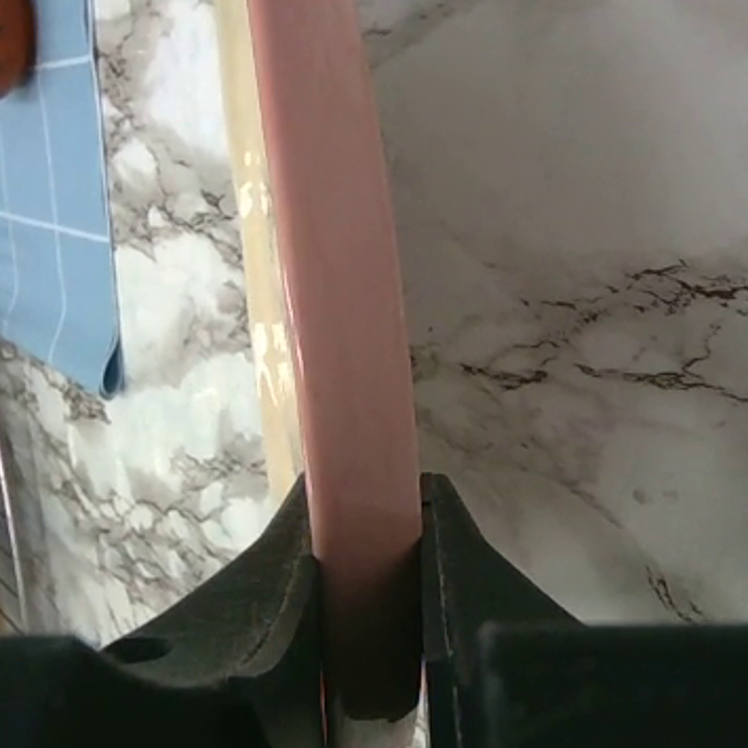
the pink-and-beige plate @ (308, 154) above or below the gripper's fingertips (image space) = above
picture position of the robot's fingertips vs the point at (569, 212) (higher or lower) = lower
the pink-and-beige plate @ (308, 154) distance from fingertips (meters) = 0.068
